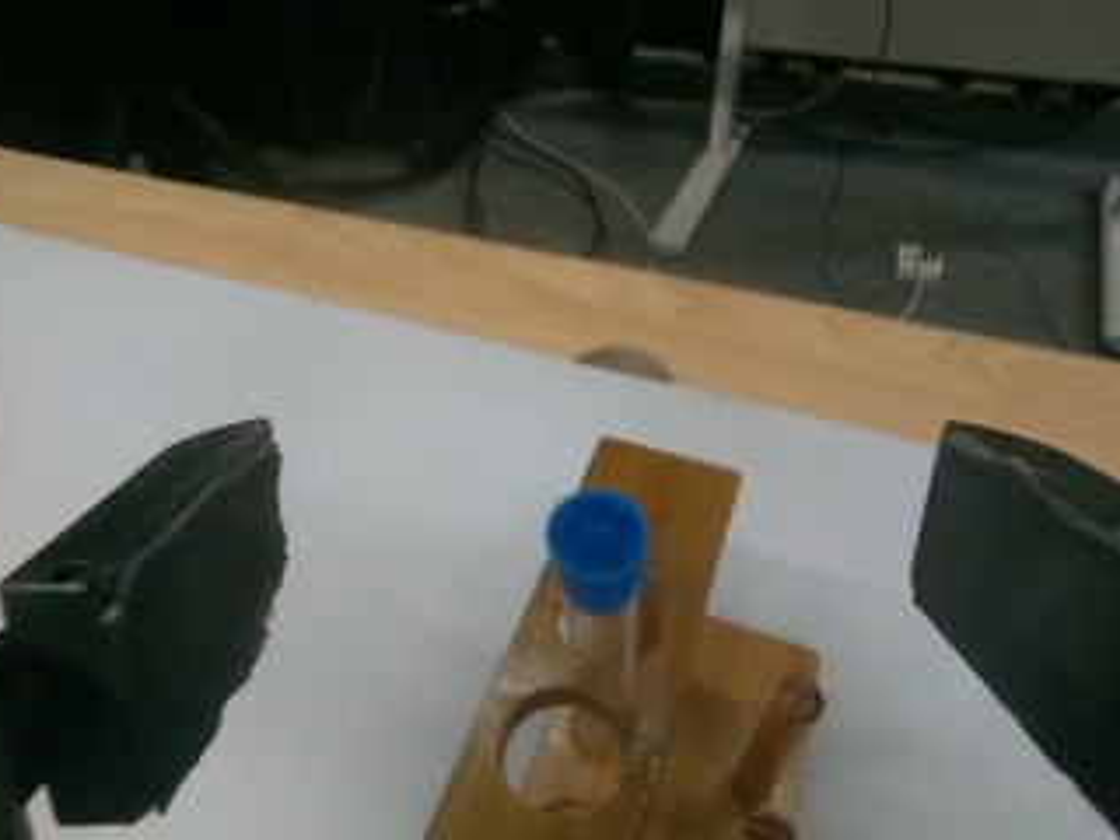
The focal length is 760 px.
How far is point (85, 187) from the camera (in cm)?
50.9
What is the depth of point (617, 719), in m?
0.141
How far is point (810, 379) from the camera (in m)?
0.344
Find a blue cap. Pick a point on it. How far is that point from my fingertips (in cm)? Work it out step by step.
Where the fingertips would meet: at (580, 463), depth ≈ 11.2 cm
Blue cap: at (596, 523), depth ≈ 12.4 cm
Ahead = object depth - fingertip depth = 12.4 - 11.2 = 1.2 cm
Right of the fingertips ≈ 0.4 cm
Down from the fingertips ≈ 1.0 cm
Straight-line distance = √(ahead² + right² + down²) = √(1.2² + 0.4² + 1.0²) = 1.6 cm
